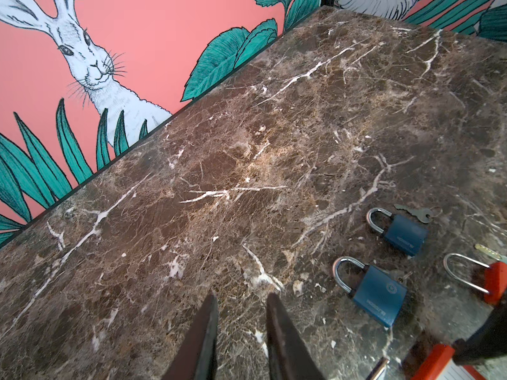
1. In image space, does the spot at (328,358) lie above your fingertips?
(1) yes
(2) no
2
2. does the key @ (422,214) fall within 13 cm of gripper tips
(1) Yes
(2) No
2
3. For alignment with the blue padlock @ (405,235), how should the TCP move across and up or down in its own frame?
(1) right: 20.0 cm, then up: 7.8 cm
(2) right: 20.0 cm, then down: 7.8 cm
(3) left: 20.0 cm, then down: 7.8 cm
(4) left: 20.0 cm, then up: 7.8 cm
2
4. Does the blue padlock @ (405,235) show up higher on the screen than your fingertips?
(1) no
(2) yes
2
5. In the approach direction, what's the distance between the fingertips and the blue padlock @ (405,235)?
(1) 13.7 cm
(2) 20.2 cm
1
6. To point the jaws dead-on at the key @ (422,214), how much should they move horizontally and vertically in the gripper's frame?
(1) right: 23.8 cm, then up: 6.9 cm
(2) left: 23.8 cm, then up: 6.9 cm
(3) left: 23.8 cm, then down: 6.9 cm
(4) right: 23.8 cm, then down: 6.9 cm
4
